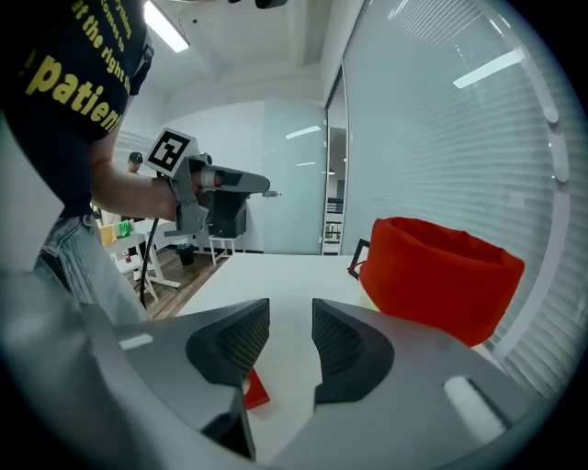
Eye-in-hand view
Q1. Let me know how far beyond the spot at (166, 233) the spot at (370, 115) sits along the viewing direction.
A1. 0.431 m

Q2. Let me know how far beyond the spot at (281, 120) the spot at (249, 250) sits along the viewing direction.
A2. 0.652 m

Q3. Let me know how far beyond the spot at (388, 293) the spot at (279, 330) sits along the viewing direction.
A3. 0.110 m

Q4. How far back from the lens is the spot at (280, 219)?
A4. 1.852 m

